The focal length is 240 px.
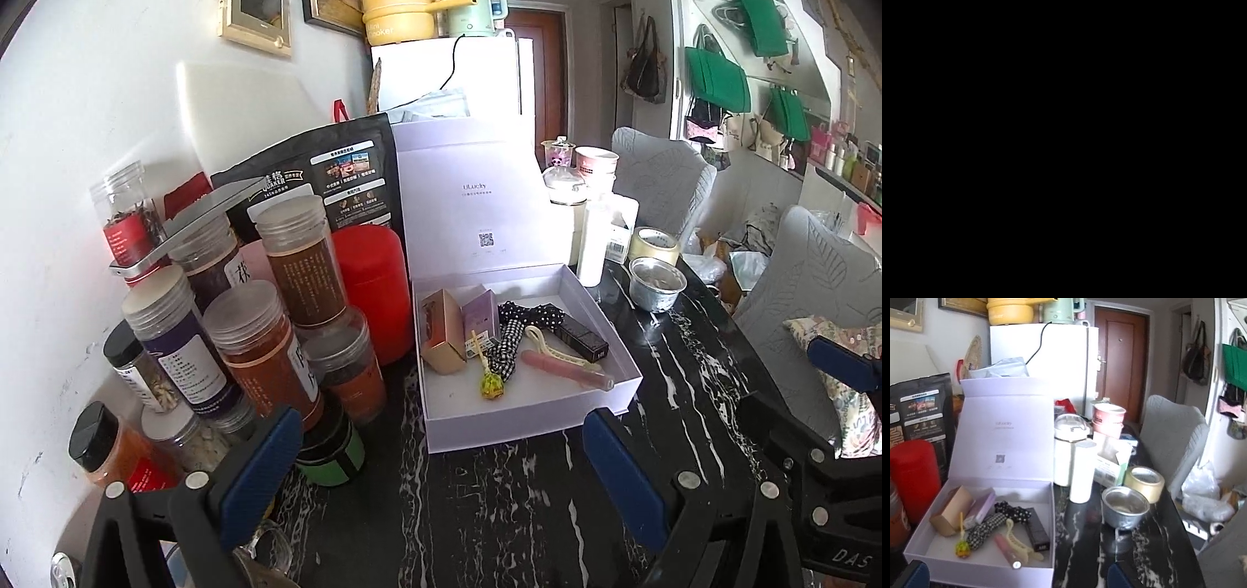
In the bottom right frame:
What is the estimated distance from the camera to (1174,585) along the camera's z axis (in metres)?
0.314

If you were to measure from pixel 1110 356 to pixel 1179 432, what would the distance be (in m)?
3.362

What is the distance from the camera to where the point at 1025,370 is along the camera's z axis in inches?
27.12

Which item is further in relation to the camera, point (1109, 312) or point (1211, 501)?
point (1109, 312)

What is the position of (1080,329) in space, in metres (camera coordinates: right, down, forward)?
(0.078, -0.536, 1.012)

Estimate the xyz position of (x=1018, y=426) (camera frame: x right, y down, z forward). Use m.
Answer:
(-0.109, -0.037, 0.516)

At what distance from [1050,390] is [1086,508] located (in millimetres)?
287

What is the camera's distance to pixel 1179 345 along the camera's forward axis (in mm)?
2742

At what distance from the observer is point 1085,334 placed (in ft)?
3.359

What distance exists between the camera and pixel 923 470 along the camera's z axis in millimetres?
355

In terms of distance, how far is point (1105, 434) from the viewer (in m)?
0.608

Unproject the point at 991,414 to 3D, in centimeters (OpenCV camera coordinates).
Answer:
(-17.6, -7.2, 52.8)

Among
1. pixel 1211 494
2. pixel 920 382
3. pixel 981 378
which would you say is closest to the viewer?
pixel 920 382

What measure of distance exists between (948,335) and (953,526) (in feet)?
2.556

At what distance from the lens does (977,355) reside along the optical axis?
76.9 centimetres

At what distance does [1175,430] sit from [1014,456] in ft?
1.866

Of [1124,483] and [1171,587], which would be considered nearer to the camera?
[1171,587]

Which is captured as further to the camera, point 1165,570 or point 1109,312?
point 1109,312

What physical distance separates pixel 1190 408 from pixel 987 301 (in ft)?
3.350

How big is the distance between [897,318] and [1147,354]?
3.718m

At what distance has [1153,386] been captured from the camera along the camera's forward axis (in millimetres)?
3481

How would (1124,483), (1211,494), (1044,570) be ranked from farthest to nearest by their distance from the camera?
1. (1211,494)
2. (1124,483)
3. (1044,570)

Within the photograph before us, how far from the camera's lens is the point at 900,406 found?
15.69 inches
